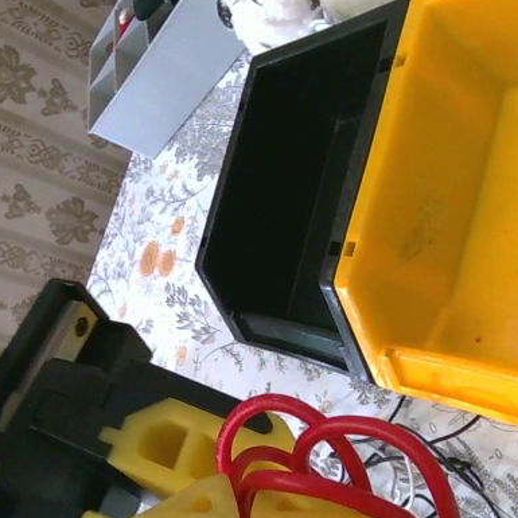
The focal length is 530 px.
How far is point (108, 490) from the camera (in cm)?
14.4
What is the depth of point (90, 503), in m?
0.139
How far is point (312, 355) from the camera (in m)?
0.297
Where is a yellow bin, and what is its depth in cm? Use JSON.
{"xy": [515, 185], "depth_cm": 25.7}
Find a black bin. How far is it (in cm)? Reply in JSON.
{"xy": [287, 199], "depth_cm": 35.2}
